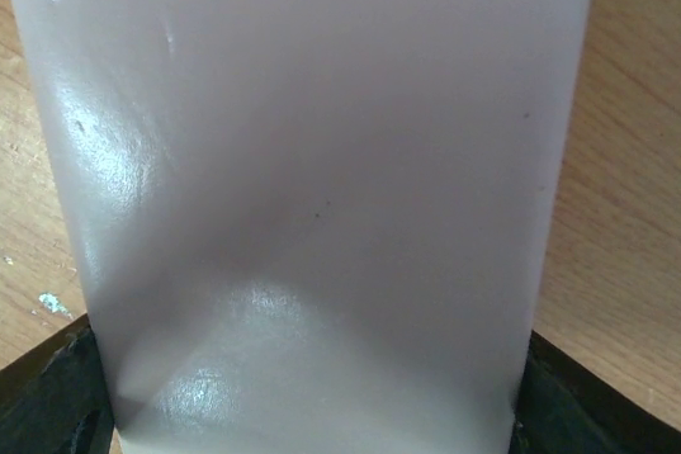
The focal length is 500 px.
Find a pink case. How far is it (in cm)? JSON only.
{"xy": [303, 116], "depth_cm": 6.4}
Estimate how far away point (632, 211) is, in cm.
8.9
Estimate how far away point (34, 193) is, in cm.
10.9
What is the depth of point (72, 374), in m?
0.079
